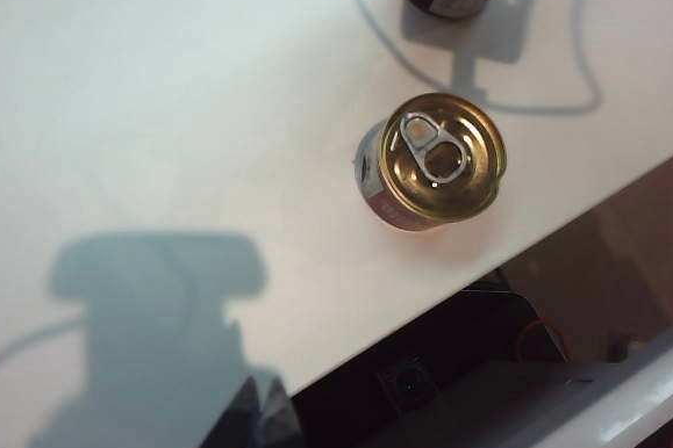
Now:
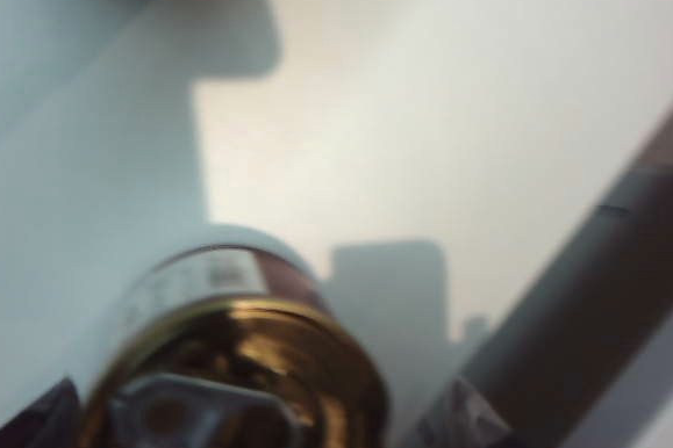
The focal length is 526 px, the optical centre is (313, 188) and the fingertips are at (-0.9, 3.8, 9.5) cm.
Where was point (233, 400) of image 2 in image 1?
[444, 136]
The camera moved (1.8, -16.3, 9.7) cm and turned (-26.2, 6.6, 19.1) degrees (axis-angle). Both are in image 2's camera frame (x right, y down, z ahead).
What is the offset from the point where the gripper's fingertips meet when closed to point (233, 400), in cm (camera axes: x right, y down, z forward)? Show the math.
Match in image 1: (444, 136)
Lens distortion: small
Without the rotation = (444, 136) rotated by (26.2, -6.6, -19.1) degrees = (327, -170)
Shift in y = -170 − 400 = -570 px
Pixels from centre = -170 − 188 = -358 px
Depth = (focal length × move down − pixels from centre × move ahead) / shift = (526 × (-16.3) − (-358) × 9.7) / (-570) = (-8573.8 − (-3472.6)) / (-570) = -5101.2 / (-570) = 8.9 cm
Right of the camera = (x − centre x) × depth / focal length = (233 − 313) × 8.9 / 526 = -1.4 cm
Down from the camera = (y − centre y) × depth / focal length = (400 − 188) × 8.9 / 526 = 3.6 cm
From the fingertips = (right, down, depth) − fingertips = (-1.4, 3.6, 8.9) − (-0.9, 3.8, 9.5) = (-0.5, -0.2, -0.6) cm
If I closed now, would that point be between the fingertips? yes
